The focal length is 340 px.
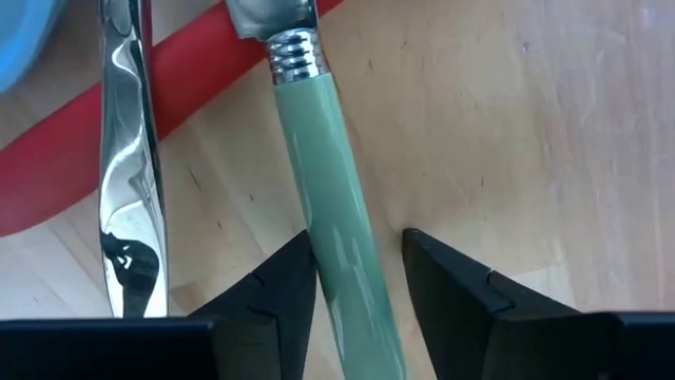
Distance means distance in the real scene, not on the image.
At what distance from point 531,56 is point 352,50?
1.69 inches

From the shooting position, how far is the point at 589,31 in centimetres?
7.9

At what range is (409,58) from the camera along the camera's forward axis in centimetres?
8.5

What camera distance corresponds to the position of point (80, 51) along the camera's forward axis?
0.09 meters

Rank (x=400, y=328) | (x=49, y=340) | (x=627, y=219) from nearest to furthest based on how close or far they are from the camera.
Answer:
(x=49, y=340) < (x=627, y=219) < (x=400, y=328)

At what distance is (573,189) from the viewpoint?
0.09 m

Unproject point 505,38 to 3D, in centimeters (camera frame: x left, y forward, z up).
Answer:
(-4.0, 8.1, 3.5)

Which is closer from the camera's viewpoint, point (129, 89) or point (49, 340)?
point (49, 340)

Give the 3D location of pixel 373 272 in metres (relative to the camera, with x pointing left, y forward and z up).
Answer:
(-0.009, 0.086, -0.021)

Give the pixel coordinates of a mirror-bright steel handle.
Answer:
[126, 181]

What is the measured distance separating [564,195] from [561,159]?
11 mm

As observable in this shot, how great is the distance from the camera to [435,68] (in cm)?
8.5

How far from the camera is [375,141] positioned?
9.4cm

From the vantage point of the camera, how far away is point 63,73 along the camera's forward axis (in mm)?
93

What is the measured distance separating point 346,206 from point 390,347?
0.04 meters

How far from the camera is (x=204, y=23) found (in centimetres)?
7.3

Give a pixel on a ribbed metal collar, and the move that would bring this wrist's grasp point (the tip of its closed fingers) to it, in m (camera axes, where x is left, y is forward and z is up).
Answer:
[296, 56], offset (0.019, -0.036, 0.046)

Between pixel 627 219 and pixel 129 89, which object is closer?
pixel 129 89

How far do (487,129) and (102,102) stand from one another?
9.4cm
